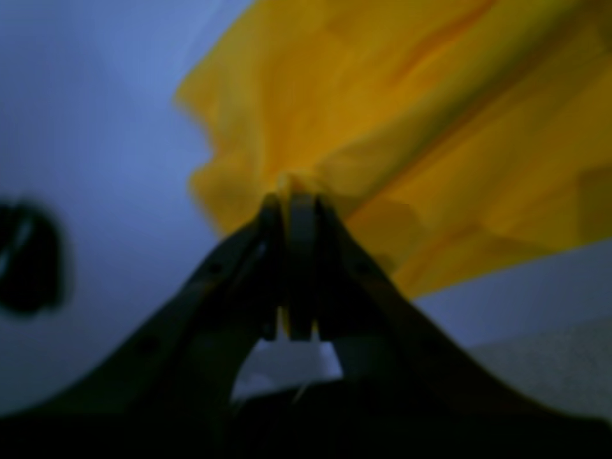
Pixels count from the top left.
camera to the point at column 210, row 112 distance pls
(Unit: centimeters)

19.1

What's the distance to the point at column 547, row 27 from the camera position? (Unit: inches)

5.5

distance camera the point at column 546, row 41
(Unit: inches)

5.6

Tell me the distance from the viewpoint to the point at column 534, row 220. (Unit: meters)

0.155

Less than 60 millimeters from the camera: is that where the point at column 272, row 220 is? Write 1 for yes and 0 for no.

0

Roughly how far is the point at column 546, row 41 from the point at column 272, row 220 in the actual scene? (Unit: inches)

5.3

